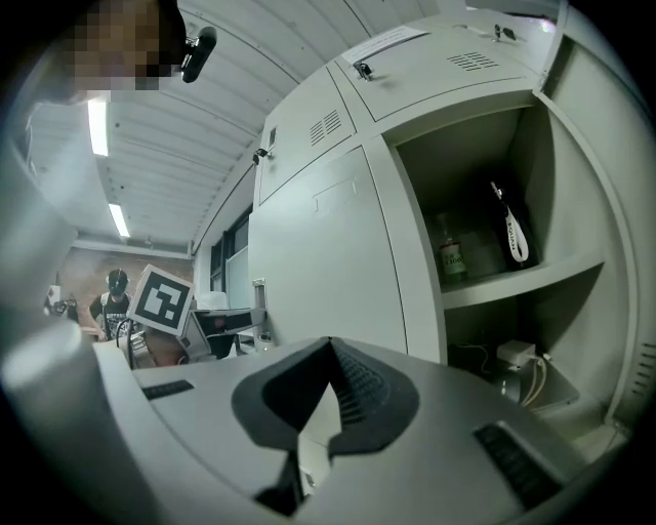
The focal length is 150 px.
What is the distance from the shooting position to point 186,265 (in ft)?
10.61

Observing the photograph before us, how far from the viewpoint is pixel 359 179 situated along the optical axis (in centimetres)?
17.9

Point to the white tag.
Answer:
(514,235)

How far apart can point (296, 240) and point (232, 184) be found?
2.26 m

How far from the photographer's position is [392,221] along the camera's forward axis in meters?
0.15

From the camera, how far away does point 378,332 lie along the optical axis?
0.15 m

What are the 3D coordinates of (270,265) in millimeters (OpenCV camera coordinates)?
(-112, 4, 275)

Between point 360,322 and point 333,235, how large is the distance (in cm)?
10.9

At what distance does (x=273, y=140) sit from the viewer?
349 millimetres

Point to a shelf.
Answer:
(524, 282)

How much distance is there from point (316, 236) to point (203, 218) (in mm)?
3631

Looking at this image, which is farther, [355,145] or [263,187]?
[263,187]

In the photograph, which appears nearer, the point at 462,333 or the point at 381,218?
the point at 381,218

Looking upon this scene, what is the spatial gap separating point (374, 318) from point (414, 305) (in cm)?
4.3

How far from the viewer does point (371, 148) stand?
0.17 meters

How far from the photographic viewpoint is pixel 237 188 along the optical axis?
1778 millimetres

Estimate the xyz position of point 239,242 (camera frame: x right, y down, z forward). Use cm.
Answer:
(-161.6, -36.1, 249.2)

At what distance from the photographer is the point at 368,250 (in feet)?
0.54

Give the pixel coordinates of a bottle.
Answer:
[448,256]

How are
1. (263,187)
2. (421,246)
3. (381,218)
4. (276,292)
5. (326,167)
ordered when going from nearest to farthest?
(421,246), (381,218), (326,167), (276,292), (263,187)
